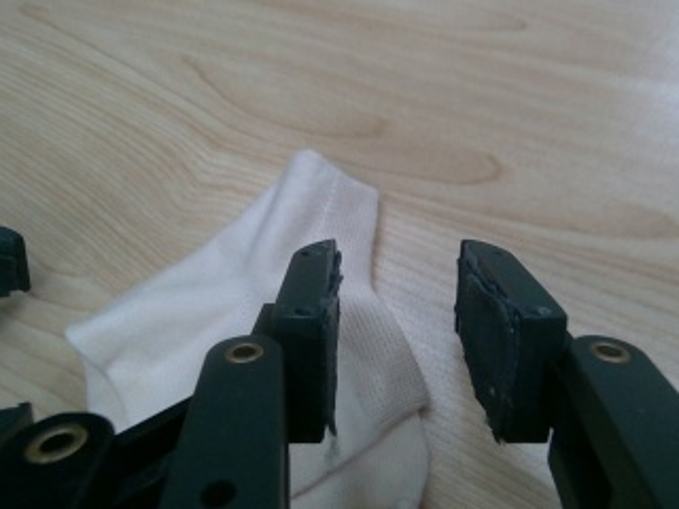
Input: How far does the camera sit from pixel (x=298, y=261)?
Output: 9.0 centimeters
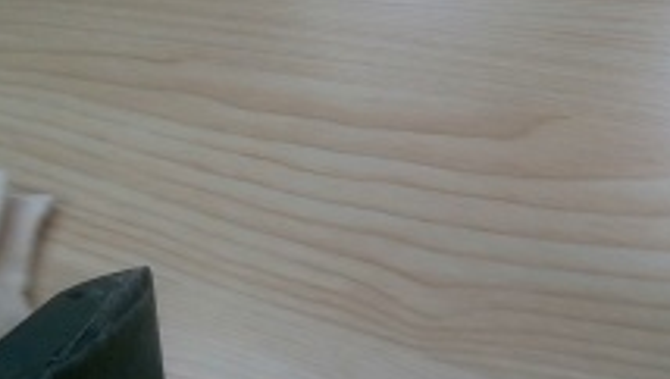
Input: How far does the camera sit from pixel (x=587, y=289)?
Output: 14.8 centimeters
